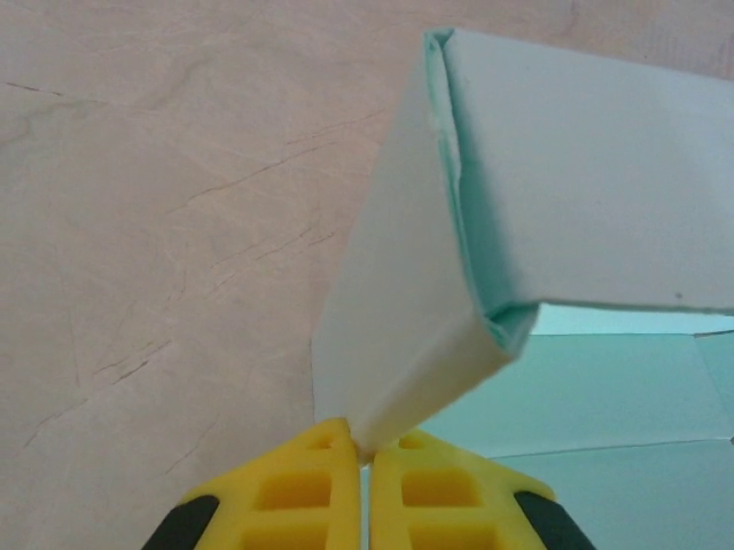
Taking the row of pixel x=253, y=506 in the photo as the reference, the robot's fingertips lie above it.
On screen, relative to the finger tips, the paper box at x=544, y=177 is higher.
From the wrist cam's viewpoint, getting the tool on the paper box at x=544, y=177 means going up.
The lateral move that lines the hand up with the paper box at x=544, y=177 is 2.1 cm to the right.
